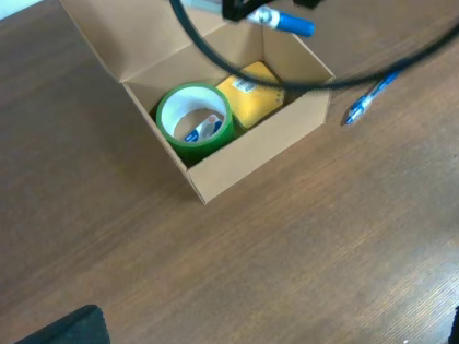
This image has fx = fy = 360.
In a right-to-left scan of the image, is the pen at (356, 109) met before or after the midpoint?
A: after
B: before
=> B
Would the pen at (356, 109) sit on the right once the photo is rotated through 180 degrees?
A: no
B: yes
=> A
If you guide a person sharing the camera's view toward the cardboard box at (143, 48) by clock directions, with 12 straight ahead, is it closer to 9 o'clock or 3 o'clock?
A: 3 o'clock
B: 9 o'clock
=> B
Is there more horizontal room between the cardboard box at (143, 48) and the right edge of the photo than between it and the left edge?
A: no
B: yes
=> B
